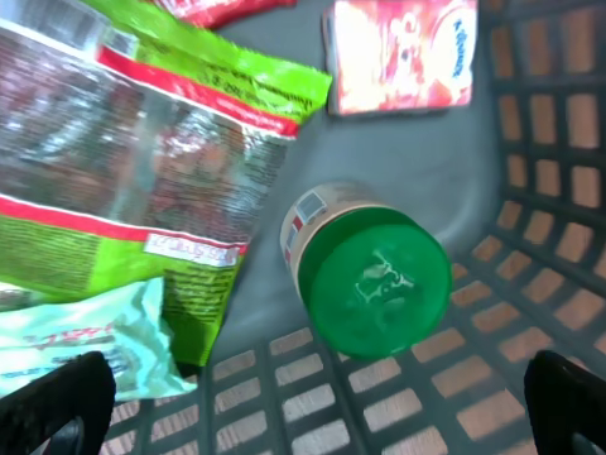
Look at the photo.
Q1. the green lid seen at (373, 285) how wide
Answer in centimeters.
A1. 6.3 centimeters

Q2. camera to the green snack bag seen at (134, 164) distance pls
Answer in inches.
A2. 7.0 inches

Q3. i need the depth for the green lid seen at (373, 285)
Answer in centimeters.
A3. 17.3 centimeters

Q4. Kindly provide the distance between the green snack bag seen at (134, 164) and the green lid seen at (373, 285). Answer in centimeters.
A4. 11.6 centimeters

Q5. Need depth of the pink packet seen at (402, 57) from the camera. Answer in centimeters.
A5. 20.8 centimeters

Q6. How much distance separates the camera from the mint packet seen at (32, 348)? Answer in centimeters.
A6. 20.1 centimeters

